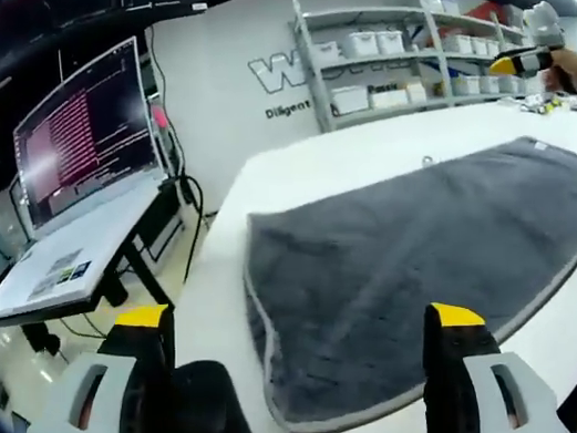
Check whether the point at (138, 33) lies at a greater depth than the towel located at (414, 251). Yep.
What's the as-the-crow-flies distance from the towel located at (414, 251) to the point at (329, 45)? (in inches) 94.2 in
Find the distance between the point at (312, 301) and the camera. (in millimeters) It's 201 mm away.
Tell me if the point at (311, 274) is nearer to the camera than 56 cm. Yep.
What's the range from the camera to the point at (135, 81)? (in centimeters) The point at (135, 81) sits about 24.7 cm away.
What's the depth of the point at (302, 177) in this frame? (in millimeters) It's 539 mm away.
